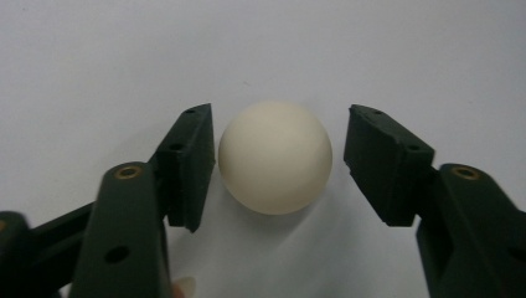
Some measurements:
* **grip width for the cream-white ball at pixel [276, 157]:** 1.4 in
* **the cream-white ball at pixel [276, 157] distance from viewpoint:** 3.2 in
